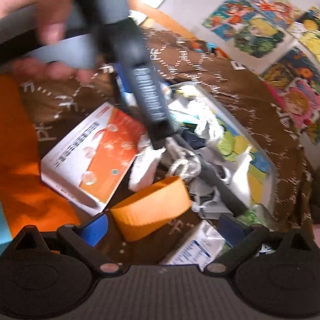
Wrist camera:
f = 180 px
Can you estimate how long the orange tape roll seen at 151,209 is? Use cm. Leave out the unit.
8.9

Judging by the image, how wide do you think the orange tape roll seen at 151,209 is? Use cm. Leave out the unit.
4.6

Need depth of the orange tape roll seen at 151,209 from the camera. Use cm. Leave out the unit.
18.6

